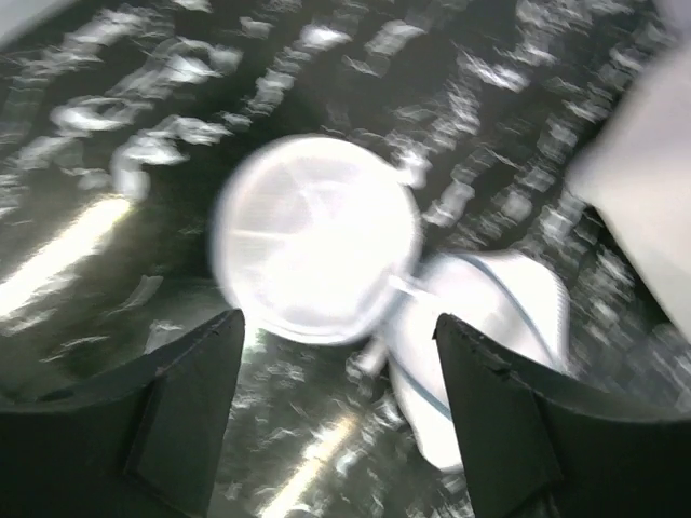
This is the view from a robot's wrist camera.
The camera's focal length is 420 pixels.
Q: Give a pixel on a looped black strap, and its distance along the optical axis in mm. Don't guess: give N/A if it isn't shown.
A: N/A
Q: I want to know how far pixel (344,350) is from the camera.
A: 347mm.
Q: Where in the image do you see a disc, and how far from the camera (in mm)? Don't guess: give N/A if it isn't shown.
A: (313,255), 324mm
